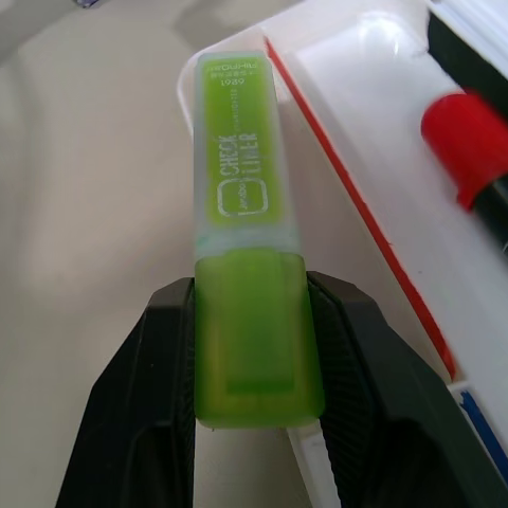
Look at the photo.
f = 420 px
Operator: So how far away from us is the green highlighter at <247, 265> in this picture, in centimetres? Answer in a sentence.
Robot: Measured from the camera, the green highlighter at <247, 265> is 9 cm away.
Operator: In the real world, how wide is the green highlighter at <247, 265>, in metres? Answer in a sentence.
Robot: The span of the green highlighter at <247, 265> from edge to edge is 0.02 m.
